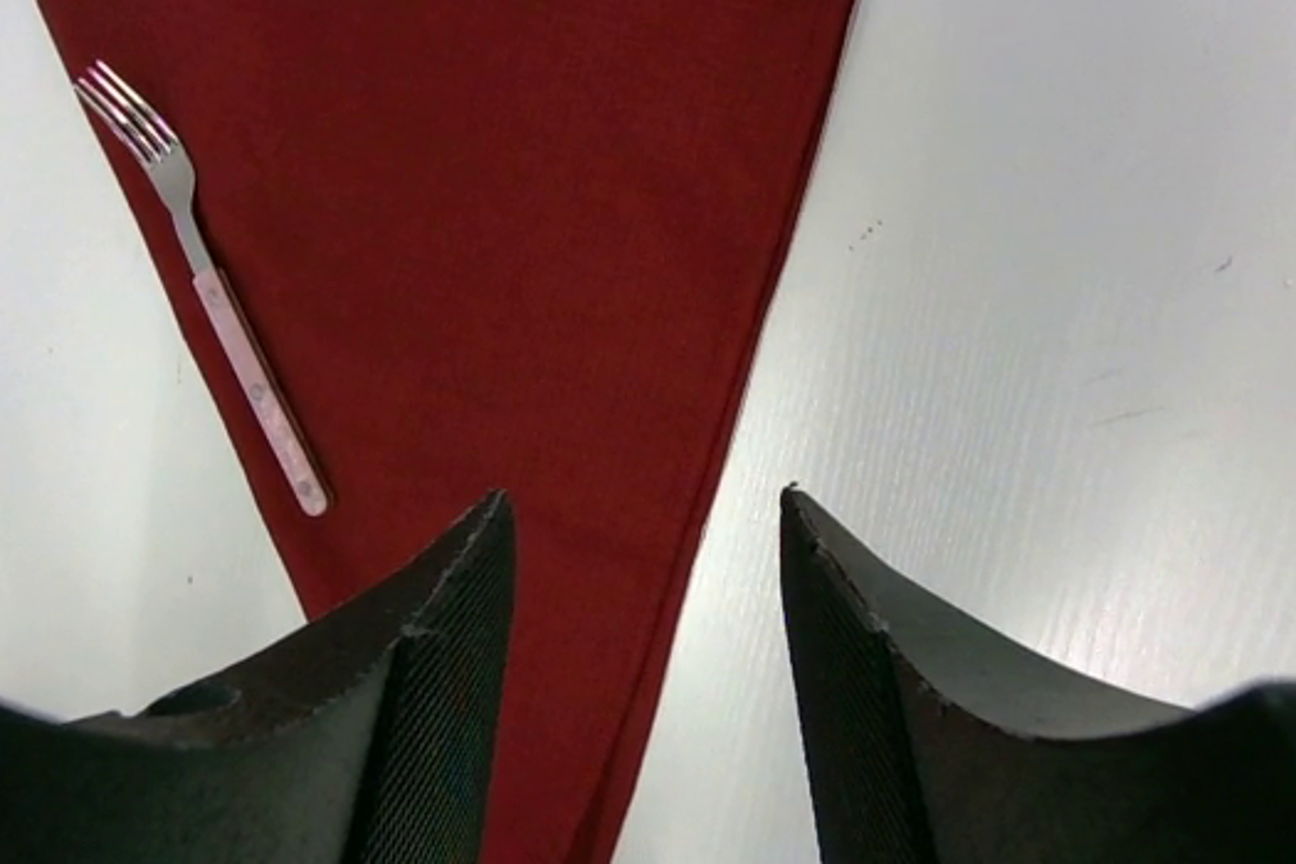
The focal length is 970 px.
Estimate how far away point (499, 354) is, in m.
0.369
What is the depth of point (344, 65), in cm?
38.3
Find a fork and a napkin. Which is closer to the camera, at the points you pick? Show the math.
Fork: at (104, 92), depth ≈ 42.6 cm
Napkin: at (490, 48), depth ≈ 35.8 cm
Comparison: 35.8 < 42.6
Answer: napkin
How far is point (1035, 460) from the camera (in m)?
0.303
